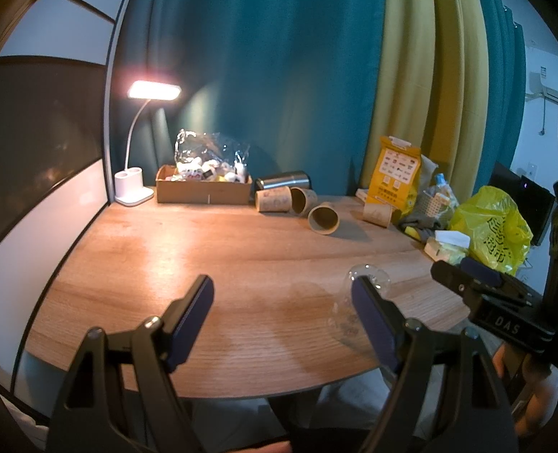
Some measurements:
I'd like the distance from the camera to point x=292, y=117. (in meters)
That's 0.627 meters.
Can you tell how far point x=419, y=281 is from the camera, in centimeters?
About 41.4 centimeters from the camera.
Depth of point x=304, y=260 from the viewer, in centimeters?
I'd say 44.0 centimeters.
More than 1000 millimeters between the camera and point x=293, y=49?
Nope
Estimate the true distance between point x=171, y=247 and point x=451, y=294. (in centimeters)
~61.7 centimeters
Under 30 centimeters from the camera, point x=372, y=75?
Nope
